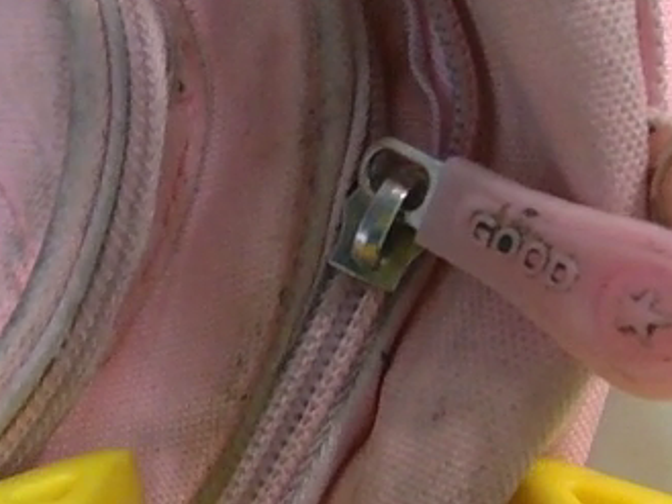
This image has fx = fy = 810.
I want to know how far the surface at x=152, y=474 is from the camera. 9.0 centimetres
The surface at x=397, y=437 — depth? 8.1 centimetres
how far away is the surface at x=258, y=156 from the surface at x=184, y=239 1.3 centimetres
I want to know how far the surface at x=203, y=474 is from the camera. 9.0 centimetres
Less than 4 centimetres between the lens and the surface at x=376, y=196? no
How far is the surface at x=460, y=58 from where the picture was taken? 8.5 centimetres
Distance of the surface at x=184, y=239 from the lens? 9.6 centimetres
